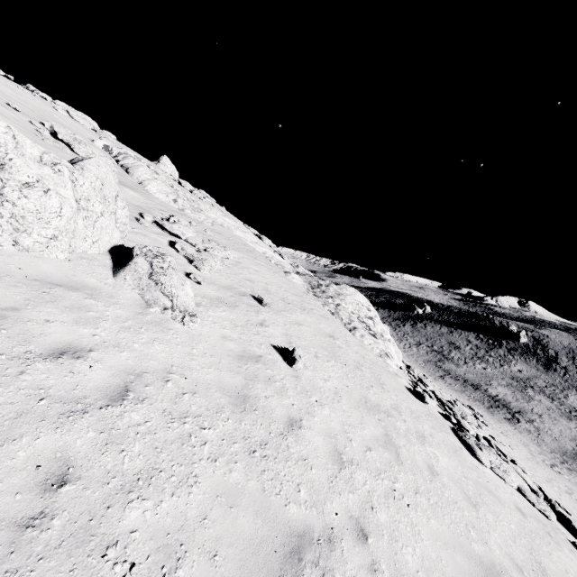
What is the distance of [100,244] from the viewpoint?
7.88m

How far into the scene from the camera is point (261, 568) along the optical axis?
10.9 feet

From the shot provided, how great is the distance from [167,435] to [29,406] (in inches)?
67.5

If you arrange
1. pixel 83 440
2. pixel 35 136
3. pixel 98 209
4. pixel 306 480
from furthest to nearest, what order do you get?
1. pixel 35 136
2. pixel 98 209
3. pixel 306 480
4. pixel 83 440

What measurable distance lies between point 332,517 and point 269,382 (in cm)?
296

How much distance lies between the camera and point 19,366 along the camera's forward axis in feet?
13.0

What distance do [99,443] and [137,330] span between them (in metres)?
2.66

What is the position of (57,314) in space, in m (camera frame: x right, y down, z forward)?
(-4.11, 0.46, 5.12)

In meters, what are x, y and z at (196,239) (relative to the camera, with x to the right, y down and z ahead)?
(-4.22, -2.27, 13.31)

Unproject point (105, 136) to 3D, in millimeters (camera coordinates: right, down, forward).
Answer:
(-15771, -13123, 24922)

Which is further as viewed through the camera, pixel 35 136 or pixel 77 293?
pixel 35 136

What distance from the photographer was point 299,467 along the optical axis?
5.01m

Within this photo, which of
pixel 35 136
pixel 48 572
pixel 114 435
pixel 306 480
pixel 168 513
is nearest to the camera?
pixel 48 572

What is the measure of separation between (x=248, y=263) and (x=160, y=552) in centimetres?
1384

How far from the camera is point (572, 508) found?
16.4 meters

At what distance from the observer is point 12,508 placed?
8.84 ft

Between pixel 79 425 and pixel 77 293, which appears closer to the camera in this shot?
pixel 79 425

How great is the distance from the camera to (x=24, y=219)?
19.0 feet

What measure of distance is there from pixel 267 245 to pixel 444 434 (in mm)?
20213

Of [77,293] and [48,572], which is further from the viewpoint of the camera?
[77,293]

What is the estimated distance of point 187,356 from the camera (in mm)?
6090

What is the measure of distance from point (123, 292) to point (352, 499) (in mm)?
6433

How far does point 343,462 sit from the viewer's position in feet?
18.9
